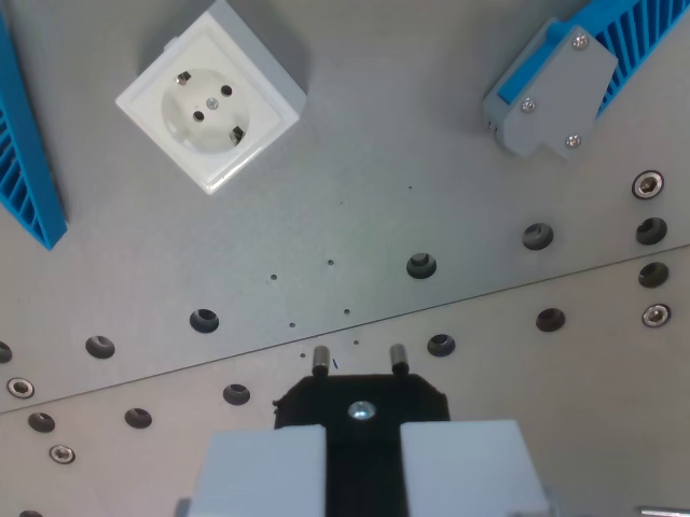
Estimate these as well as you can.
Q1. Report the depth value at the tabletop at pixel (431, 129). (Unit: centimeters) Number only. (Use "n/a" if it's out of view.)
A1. 36.2

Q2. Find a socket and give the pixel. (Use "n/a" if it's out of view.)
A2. (211, 97)

